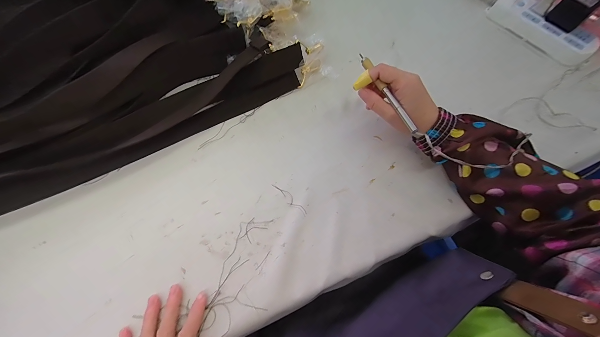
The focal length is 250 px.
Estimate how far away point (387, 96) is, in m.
0.325
